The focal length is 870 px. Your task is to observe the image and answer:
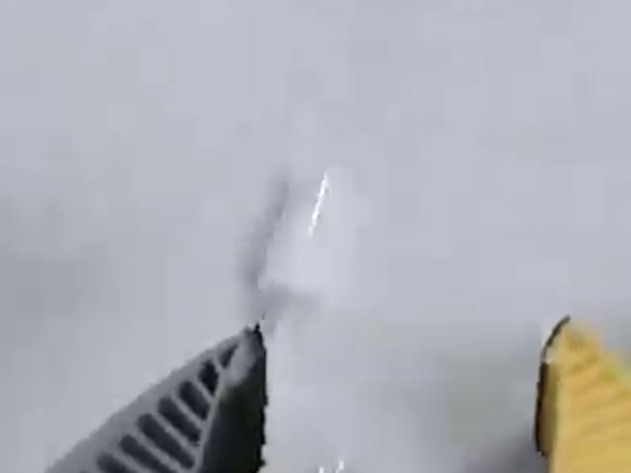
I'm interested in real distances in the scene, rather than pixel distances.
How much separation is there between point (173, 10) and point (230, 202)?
7.4 cm

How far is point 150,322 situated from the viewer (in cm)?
28.2

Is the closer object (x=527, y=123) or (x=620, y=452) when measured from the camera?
(x=620, y=452)

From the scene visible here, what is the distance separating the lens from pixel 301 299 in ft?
0.919

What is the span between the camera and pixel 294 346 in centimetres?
27.7

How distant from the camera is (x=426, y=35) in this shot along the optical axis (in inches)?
11.73

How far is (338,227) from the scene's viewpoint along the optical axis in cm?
28.4

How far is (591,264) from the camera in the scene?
0.904ft

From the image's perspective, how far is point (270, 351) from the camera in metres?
0.278

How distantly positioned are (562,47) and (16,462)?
0.725 ft

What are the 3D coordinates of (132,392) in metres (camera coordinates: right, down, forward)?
(-0.057, 0.049, 0.277)

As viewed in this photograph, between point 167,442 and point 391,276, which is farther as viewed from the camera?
point 391,276

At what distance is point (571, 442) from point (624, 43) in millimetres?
221

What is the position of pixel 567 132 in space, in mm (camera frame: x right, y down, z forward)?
(83, -34, 286)

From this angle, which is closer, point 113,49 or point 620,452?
point 620,452

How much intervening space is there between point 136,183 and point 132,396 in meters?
0.070

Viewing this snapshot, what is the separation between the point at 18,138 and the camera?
29.9 centimetres

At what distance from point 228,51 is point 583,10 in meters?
0.123

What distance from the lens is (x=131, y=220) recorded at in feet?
0.951

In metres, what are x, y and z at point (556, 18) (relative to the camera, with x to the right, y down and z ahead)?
(0.082, -0.075, 0.296)

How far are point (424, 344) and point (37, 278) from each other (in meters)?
0.126
